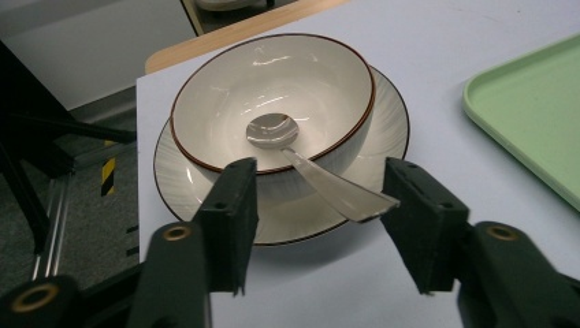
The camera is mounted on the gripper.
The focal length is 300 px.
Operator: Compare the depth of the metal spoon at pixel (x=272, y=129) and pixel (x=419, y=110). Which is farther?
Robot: Pixel (x=419, y=110)
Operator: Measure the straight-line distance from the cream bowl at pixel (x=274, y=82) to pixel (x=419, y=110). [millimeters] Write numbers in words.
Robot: One hundred seventeen millimetres
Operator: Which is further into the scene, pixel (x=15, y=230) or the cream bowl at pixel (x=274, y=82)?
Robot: Pixel (x=15, y=230)
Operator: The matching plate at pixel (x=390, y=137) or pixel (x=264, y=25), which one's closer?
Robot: The matching plate at pixel (x=390, y=137)
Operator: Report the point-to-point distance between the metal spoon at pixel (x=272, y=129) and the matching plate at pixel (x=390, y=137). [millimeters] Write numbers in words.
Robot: Seventy-seven millimetres
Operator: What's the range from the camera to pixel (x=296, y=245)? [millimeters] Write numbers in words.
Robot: One hundred eighty-four millimetres
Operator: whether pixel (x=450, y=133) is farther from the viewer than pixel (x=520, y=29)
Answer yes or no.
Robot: No
